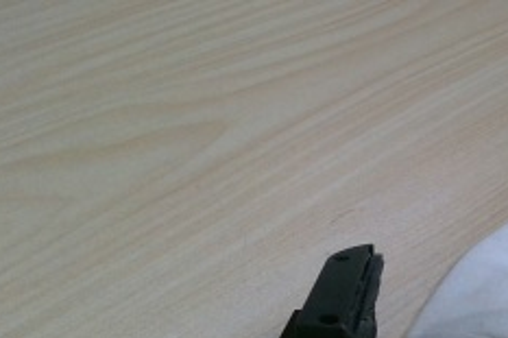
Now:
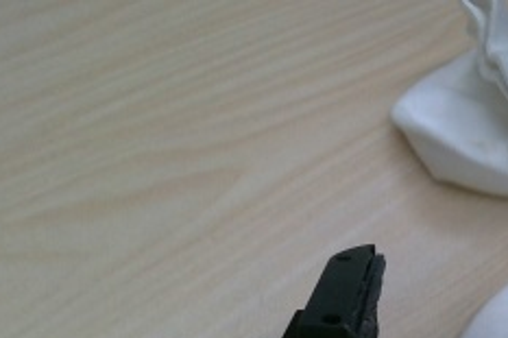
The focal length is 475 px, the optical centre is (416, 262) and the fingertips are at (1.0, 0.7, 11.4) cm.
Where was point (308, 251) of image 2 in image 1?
[292, 200]
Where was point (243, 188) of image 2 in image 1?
[229, 140]
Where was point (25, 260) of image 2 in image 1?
[7, 202]
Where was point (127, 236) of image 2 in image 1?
[111, 182]
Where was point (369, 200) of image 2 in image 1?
[355, 155]
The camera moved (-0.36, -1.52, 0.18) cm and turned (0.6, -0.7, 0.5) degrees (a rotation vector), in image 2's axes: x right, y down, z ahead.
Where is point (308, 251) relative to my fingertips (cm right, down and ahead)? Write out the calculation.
Same point in image 1: (292, 200)
Lens distortion: small
Without the rotation = (292, 200) rotated by (-0.6, 0.7, -0.5) degrees = (298, 206)
Shift in y = 206 - 251 = -45 px
Pixels from centre = 206 - 262 = -56 px
Depth = (focal length * move down - pixels from centre * move ahead) / shift = (475 * (-1.52) - (-56) * 0.18) / (-45) = (-722 - (-10.08)) / (-45) = -711.92 / (-45) = 15.8 cm
Right of the camera = (x - centre x) * depth / focal length = (308 - 416) * 15.8 / 475 = -3.6 cm
Down from the camera = (y - centre y) * depth / focal length = (251 - 262) * 15.8 / 475 = -0.4 cm
From the fingertips = (right, down, depth) - fingertips = (-3.6, -0.4, 15.8) - (1.0, 0.7, 11.4) = (-4.6, -1.1, 4.4) cm
Between the fingers? no
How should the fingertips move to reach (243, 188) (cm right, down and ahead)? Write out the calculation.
Same point in image 1: (229, 140)
Lens distortion: small
Without the rotation = (229, 140) rotated by (-0.6, 0.7, -0.5) degrees = (235, 147)
Shift in y = 147 - 188 = -41 px
Pixels from centre = 147 - 262 = -115 px
Depth = (focal length * move down - pixels from centre * move ahead) / shift = (475 * (-1.52) - (-115) * 0.18) / (-41) = (-722 - (-20.7)) / (-41) = -701.3 / (-41) = 17.1 cm
Right of the camera = (x - centre x) * depth / focal length = (243 - 416) * 17.1 / 475 = -6.2 cm
Down from the camera = (y - centre y) * depth / focal length = (188 - 262) * 17.1 / 475 = -2.7 cm
From the fingertips = (right, down, depth) - fingertips = (-6.2, -2.7, 17.1) - (1.0, 0.7, 11.4) = (-7.2, -3.4, 5.7) cm
Between the fingers? no
